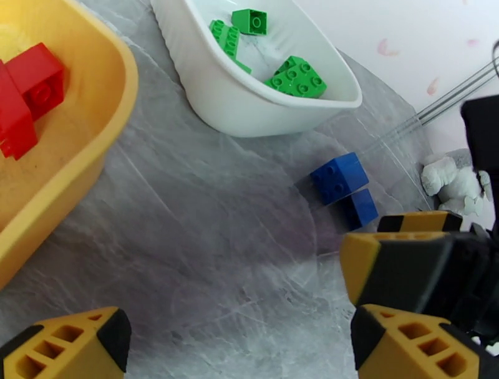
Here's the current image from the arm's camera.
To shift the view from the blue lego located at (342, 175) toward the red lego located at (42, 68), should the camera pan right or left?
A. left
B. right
A.

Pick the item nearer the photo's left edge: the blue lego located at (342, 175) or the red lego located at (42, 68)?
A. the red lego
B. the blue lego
A.

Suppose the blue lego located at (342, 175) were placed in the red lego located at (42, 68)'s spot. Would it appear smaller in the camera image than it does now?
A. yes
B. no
B.

